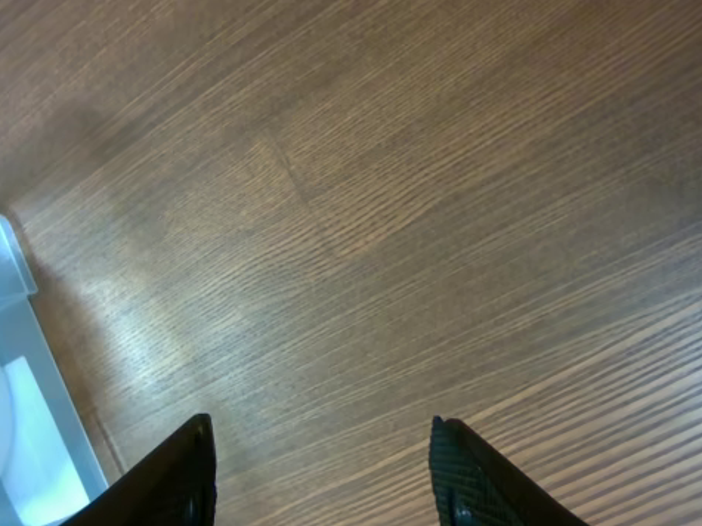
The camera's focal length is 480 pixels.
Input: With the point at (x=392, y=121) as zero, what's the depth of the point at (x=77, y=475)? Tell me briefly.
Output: About 4.9 centimetres further away.
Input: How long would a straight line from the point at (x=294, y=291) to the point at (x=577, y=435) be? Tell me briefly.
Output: 18.8 centimetres
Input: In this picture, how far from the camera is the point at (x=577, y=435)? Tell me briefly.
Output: 28.1 centimetres.
